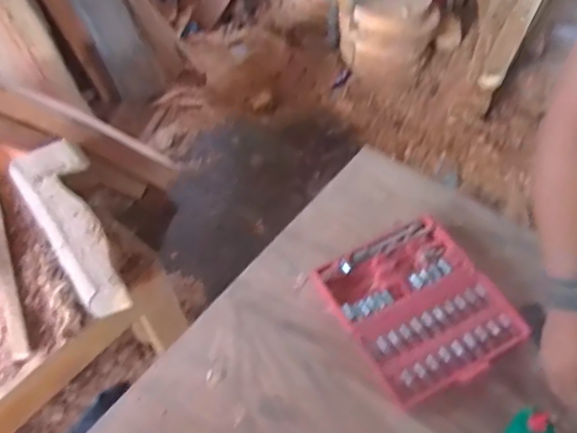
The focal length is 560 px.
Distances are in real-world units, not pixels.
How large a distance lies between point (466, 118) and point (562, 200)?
4.637 feet

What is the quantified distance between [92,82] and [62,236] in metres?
1.157

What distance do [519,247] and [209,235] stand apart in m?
1.185

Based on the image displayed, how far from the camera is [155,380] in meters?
0.825

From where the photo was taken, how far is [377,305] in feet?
2.838

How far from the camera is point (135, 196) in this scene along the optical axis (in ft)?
6.489

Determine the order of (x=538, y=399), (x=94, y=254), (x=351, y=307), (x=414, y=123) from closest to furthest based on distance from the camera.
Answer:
1. (x=538, y=399)
2. (x=351, y=307)
3. (x=94, y=254)
4. (x=414, y=123)

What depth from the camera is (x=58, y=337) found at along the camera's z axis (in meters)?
1.214

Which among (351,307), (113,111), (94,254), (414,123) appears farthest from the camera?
(113,111)

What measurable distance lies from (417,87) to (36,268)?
4.857ft

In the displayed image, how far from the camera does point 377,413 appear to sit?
0.766m

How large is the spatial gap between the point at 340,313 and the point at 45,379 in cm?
73.4

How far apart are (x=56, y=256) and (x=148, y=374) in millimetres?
581

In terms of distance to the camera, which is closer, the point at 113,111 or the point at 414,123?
the point at 414,123

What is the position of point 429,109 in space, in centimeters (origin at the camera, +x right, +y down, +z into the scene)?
(52.8, -40.1, 209.3)

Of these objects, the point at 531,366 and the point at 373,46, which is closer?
the point at 531,366

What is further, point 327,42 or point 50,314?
point 327,42

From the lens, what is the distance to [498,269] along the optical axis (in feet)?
2.969

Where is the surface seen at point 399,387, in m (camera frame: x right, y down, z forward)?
(0.156, 0.241, 0.783)

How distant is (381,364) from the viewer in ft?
2.647

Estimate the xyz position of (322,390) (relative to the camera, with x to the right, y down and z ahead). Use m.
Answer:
(0.048, 0.247, 0.790)

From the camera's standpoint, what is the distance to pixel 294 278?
2.975ft

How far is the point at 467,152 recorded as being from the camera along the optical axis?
2.015 m
